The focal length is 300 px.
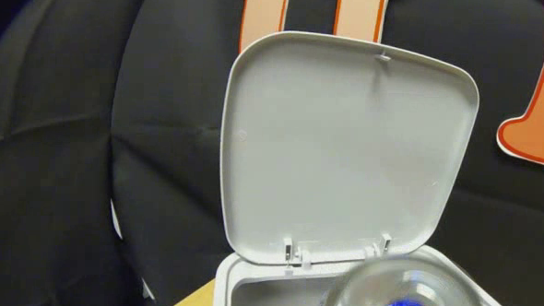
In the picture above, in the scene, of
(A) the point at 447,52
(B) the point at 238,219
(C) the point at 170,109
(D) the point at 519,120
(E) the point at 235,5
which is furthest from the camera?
(C) the point at 170,109

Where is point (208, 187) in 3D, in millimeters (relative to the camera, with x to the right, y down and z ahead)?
(-153, 84, 687)

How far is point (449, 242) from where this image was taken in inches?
15.28

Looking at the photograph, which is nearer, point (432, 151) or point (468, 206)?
point (432, 151)

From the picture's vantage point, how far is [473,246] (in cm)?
36.5

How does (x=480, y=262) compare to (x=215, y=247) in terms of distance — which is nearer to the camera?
(x=480, y=262)

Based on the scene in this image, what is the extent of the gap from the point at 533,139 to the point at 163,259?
39.12 inches

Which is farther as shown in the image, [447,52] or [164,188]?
[164,188]

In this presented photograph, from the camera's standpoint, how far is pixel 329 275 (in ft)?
0.750

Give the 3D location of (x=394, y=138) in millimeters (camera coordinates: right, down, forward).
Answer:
(109, -16, 251)

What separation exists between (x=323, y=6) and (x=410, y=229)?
1.363ft

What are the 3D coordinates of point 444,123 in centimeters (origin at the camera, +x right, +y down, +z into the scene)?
(16.4, -3.9, 25.1)

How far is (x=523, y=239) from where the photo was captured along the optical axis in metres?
0.310

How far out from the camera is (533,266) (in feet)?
0.998

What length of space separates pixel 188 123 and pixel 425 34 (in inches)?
20.63

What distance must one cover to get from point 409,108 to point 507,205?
0.261m

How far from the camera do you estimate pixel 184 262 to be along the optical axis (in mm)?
812

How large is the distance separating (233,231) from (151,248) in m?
0.769

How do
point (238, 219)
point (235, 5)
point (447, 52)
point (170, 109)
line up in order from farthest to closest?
1. point (170, 109)
2. point (235, 5)
3. point (447, 52)
4. point (238, 219)

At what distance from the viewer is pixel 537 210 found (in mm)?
290

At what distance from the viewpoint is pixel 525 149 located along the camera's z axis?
0.939ft

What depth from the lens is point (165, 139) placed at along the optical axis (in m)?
0.726

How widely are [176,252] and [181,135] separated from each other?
0.386 metres
